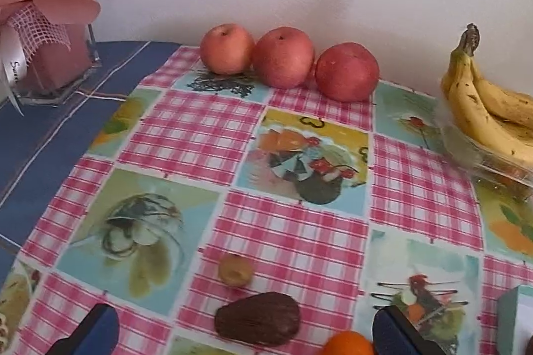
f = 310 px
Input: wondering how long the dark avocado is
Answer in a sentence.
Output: End to end, the dark avocado spans about 5.6 cm.
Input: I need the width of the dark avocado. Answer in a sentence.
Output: The real width of the dark avocado is roughly 3.4 cm.
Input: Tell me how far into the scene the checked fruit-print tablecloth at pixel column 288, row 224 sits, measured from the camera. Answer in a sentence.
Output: The checked fruit-print tablecloth sits 24.9 cm from the camera.
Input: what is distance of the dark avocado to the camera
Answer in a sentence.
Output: From the viewpoint of this photo, the dark avocado is 18.2 cm away.
